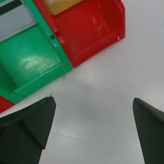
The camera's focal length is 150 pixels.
* **the green bin at (36, 64) left/right from fingers:** left 0.12 meters
* **finger-to-red bin at (94, 31) gap:** 0.20 meters
* **TCP to the green bin at (36, 64) along tool axis:** 0.13 meters
